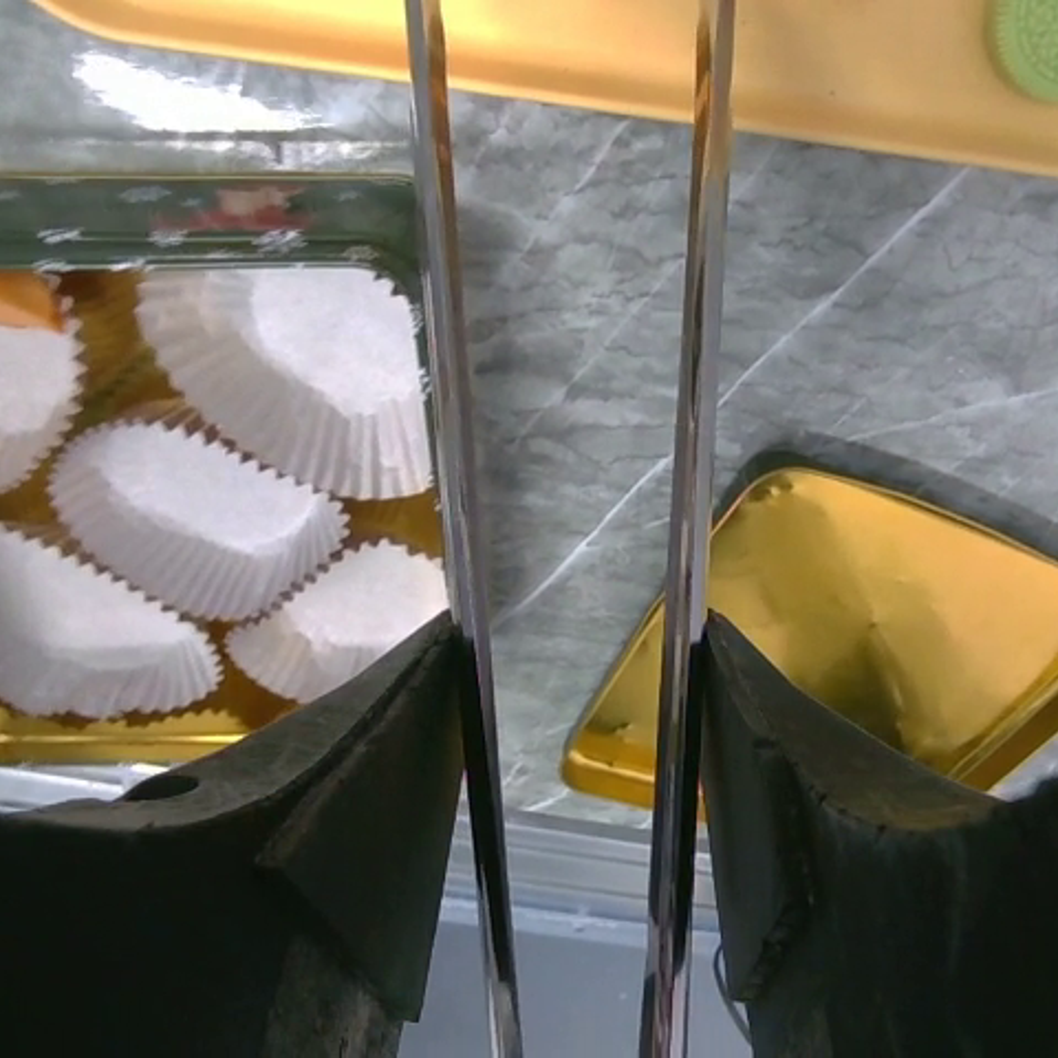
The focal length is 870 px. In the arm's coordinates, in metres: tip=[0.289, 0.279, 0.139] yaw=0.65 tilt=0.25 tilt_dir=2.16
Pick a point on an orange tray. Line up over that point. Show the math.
Orange tray: at (876, 76)
Where the gripper would land: (590, 335)
Gap right in the image ≈ 0.071 m
Gap up in the image ≈ 0.068 m
Image right, in the arm's axes = (cos(yaw), sin(yaw)) = (cos(0.65), sin(0.65)) = (0.796, 0.605)
Image up, in the arm's axes = (-sin(yaw), cos(yaw)) = (-0.605, 0.796)
Move = gap right * image right + gap up * image up = 0.071 * (0.796, 0.605) + 0.068 * (-0.605, 0.796) = (0.015, 0.097) m
Goal = tip + move = (0.289, 0.279) + (0.015, 0.097) = (0.304, 0.376) m
Length of the move = sqrt(0.015^2 + 0.097^2) = 0.098 m
Lined up before moving (within 0.02 m)? 0.098 >= 0.02, so no
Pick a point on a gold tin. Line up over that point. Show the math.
Gold tin: at (955, 640)
Where the gripper would land: (590, 335)
Gap right in the image ≈ 0.137 m
Gap up in the image ≈ -0.128 m
Image right, in the arm's axes = (cos(yaw), sin(yaw)) = (cos(0.65), sin(0.65)) = (0.796, 0.605)
Image up, in the arm's axes = (-sin(yaw), cos(yaw)) = (-0.605, 0.796)
Move = gap right * image right + gap up * image up = 0.137 * (0.796, 0.605) + (-0.128) * (-0.605, 0.796) = (0.186, -0.019) m
Goal = tip + move = (0.289, 0.279) + (0.186, -0.019) = (0.475, 0.260) m
Length of the move = sqrt(0.186^2 + (-0.019)^2) = 0.187 m
Lined up before moving (within 0.02 m)? 0.187 >= 0.02, so no
